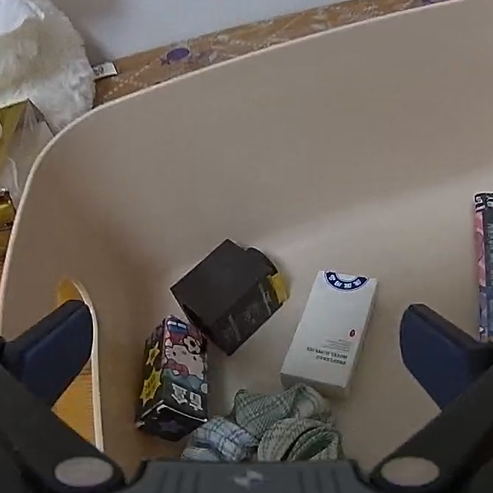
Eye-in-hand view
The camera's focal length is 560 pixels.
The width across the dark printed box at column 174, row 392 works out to 0.028m.
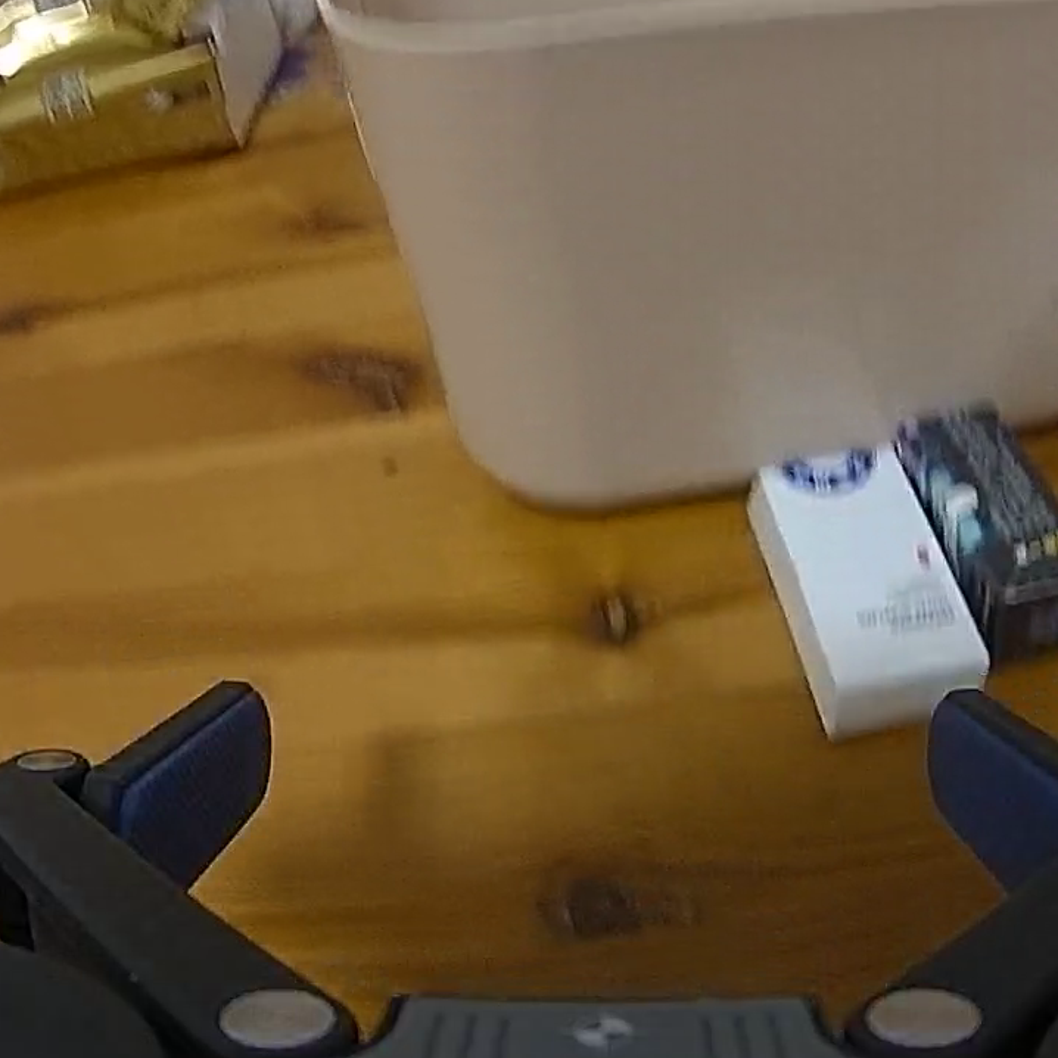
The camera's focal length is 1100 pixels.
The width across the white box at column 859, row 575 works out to 0.033m.
